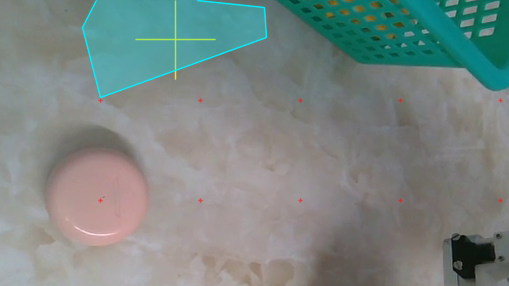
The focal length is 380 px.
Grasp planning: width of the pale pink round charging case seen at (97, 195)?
1.9 inches

